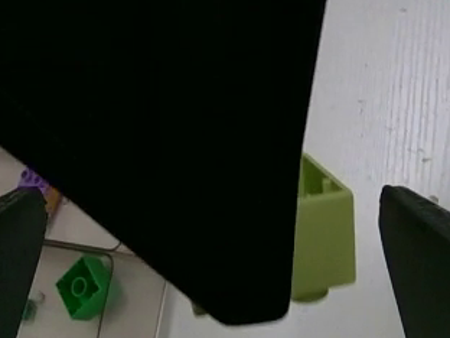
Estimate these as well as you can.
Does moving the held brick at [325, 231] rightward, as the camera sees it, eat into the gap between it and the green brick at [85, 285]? no
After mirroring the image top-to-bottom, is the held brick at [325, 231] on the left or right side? right
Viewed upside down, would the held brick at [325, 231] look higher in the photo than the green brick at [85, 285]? no
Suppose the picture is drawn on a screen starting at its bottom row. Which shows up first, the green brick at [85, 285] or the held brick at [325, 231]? the green brick
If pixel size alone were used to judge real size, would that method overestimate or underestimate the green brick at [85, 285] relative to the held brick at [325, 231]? underestimate
